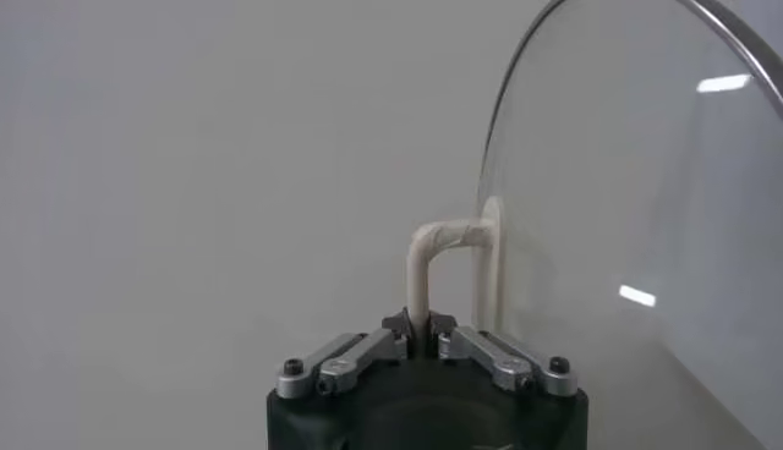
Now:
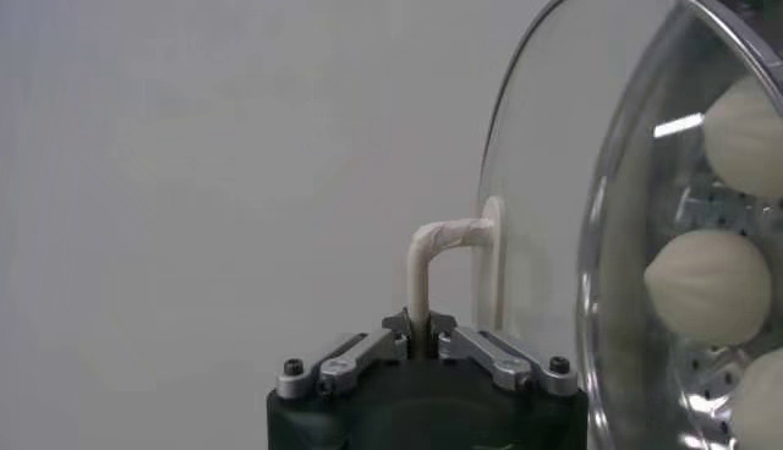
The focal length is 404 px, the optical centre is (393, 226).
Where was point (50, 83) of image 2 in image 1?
out of view
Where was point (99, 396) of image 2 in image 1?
[130, 132]
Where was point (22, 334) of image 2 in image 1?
[47, 82]
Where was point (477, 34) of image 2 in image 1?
out of view
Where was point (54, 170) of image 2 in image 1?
out of view
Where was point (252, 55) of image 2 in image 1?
out of view
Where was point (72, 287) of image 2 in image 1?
[77, 29]
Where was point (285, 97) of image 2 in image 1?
out of view
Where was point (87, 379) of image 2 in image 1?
[115, 117]
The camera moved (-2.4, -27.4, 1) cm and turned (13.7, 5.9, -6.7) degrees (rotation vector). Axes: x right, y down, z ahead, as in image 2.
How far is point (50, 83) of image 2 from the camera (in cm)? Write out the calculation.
Same point in image 1: out of view, so can't triangulate
Depth ~ 56.5 cm
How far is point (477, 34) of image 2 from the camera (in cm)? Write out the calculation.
Same point in image 1: out of view, so can't triangulate
Depth ~ 57.7 cm
